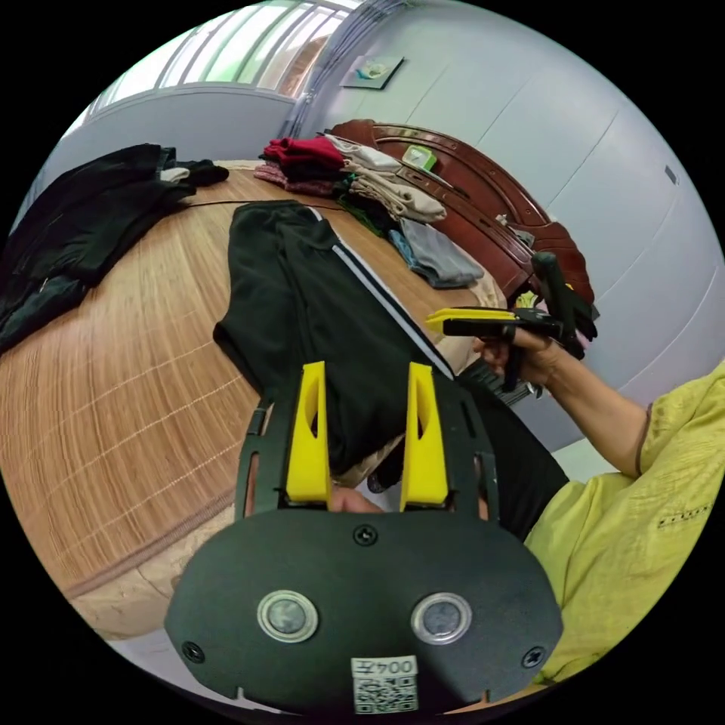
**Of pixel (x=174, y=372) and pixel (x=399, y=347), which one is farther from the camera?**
Pixel (x=399, y=347) lies farther out.

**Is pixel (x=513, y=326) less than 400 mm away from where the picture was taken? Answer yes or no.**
Yes

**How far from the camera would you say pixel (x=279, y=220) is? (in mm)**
It's 456 mm away.

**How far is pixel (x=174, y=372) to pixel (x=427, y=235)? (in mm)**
Estimated: 1037 mm.

